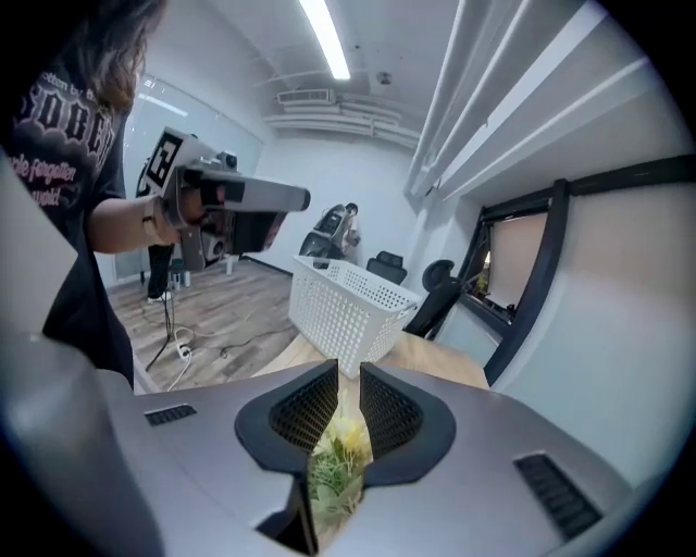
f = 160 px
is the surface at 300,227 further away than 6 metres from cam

No

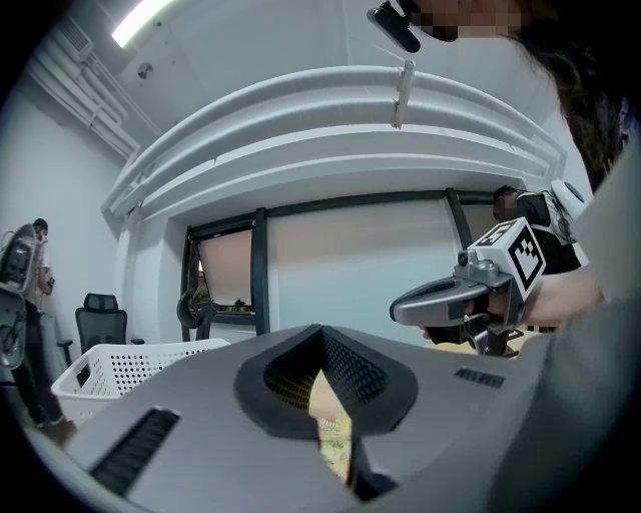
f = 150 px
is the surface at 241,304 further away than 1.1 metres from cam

Yes

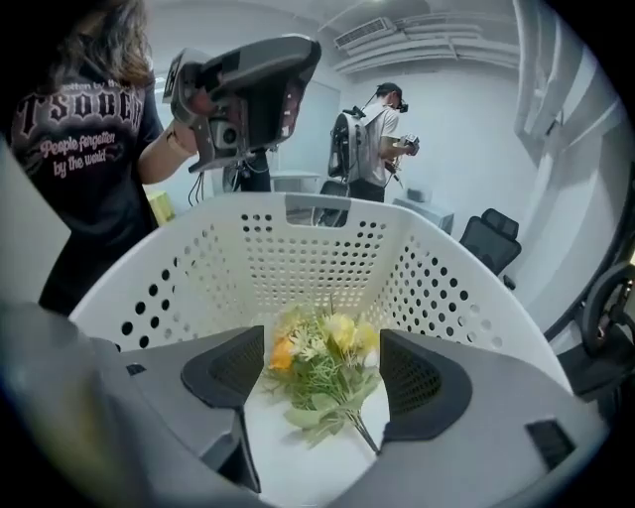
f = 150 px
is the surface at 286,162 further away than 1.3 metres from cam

Yes

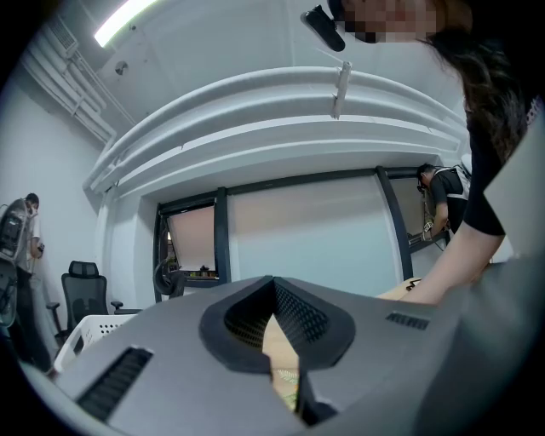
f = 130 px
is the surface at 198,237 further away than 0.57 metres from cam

Yes

